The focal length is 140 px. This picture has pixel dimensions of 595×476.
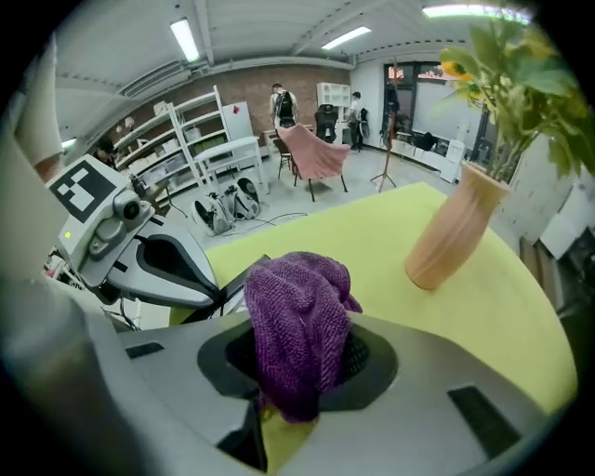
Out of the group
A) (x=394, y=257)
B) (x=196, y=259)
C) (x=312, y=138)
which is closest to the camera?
(x=196, y=259)

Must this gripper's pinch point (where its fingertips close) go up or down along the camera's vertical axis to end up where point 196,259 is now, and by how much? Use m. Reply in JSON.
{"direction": "up", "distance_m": 0.030}

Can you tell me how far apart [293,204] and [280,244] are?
1.57m

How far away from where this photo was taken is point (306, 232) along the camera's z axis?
0.718ft

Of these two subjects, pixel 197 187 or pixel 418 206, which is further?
pixel 197 187

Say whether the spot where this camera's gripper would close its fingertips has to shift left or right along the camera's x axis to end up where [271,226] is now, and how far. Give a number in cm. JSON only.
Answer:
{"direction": "left", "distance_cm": 28.3}

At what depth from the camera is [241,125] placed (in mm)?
2478

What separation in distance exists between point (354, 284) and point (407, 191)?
0.29m

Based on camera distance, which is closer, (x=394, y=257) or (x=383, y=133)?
(x=394, y=257)

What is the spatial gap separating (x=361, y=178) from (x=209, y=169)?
2.24m

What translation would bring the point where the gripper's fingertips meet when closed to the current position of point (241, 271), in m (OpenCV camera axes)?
(-0.070, -0.008, 0.074)

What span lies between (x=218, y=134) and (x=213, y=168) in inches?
72.53

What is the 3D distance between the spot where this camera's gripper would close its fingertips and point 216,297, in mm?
76

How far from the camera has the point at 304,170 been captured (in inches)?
59.76

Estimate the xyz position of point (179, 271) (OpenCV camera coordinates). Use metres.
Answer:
(-0.124, 0.036, 0.121)

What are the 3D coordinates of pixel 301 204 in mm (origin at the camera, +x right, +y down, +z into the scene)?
(47, -405, 1704)

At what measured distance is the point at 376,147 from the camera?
3.37 metres

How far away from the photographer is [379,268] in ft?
0.53

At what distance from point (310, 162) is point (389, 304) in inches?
62.52

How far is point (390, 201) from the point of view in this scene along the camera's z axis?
0.841 feet

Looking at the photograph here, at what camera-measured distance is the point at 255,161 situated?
2949 millimetres

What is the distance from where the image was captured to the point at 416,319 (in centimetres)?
11.0

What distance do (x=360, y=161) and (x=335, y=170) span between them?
1.69m

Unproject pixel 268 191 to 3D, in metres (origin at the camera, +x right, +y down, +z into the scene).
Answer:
(-0.437, -0.679, 2.000)

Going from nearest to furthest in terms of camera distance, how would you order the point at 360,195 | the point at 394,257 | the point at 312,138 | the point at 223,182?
1. the point at 394,257
2. the point at 312,138
3. the point at 360,195
4. the point at 223,182

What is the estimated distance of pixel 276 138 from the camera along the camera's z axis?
2.91 metres

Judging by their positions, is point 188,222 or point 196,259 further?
point 188,222
